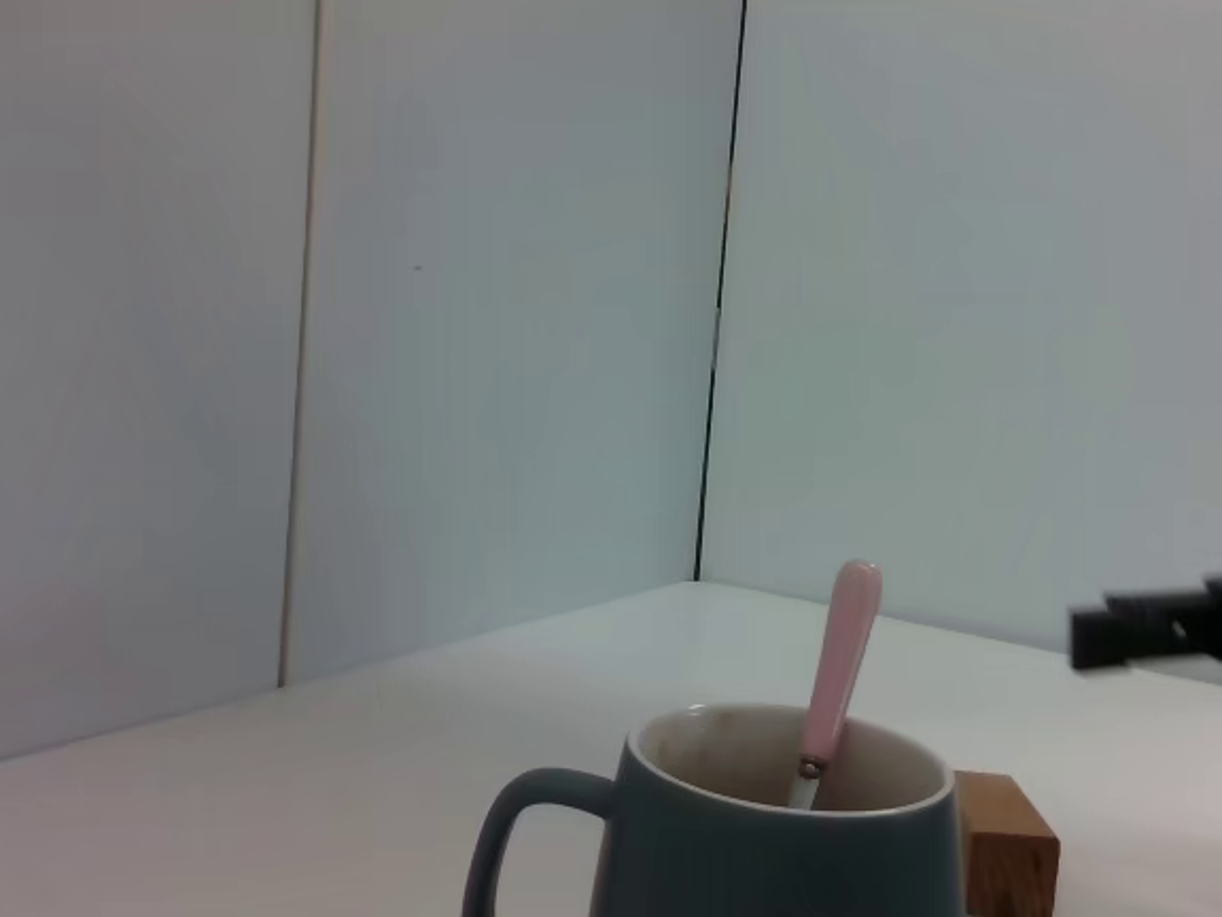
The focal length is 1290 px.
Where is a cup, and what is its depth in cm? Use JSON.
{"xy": [703, 841], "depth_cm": 28.0}
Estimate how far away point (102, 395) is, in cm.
53.7
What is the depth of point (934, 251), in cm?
91.0
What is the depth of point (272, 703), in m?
0.620
